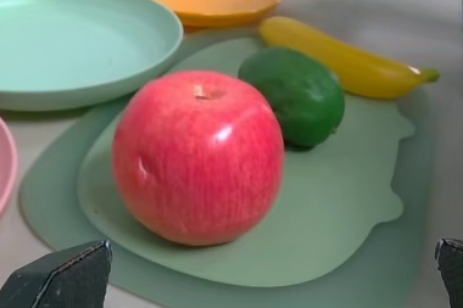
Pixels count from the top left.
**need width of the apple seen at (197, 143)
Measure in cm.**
7.2 cm

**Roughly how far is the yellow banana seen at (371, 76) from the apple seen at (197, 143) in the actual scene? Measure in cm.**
21.1 cm

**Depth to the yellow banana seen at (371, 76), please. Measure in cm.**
34.7 cm

